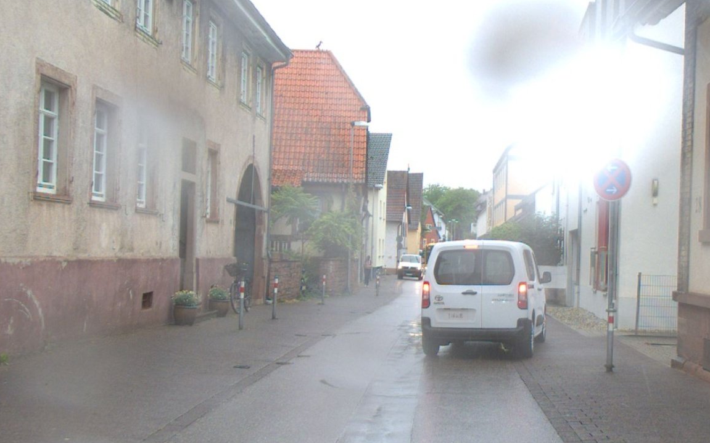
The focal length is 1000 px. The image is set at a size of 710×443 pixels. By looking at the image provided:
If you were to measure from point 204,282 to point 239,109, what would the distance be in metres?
5.30

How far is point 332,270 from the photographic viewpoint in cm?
3643

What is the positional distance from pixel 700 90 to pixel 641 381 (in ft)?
13.5

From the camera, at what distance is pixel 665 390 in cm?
1151

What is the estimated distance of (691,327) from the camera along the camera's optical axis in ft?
45.1

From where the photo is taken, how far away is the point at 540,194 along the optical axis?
58.6 m

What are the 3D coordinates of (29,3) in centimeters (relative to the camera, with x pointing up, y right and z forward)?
(262, -409, 1305)

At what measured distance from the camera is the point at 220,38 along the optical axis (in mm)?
23559

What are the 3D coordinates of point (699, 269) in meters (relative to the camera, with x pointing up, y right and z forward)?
(-0.64, 4.80, 13.60)

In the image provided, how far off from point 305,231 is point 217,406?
99.1 ft

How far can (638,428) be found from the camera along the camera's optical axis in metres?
9.01

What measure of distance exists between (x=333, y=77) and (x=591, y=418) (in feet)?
115

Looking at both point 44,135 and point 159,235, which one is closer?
point 44,135

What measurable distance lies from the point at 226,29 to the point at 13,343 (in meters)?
12.7

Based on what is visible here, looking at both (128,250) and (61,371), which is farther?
(128,250)

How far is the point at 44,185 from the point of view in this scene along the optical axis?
13984mm

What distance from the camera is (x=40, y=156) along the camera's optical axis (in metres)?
13.5

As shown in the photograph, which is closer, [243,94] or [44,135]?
[44,135]

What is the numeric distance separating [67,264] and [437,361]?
5.53 meters

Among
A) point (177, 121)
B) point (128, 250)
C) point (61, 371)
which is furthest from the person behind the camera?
point (177, 121)

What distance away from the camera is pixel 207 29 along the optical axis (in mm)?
21988

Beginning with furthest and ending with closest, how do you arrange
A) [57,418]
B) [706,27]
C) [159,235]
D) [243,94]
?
[243,94], [159,235], [706,27], [57,418]

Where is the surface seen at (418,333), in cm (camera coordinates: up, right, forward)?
(-166, 99, 1541)
